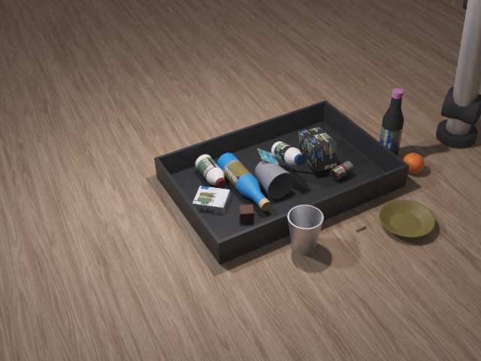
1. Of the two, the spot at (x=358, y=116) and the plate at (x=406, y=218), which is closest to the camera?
The plate at (x=406, y=218).
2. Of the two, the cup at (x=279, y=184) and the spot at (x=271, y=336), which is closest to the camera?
The spot at (x=271, y=336).
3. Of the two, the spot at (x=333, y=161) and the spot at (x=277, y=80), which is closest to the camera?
The spot at (x=333, y=161).
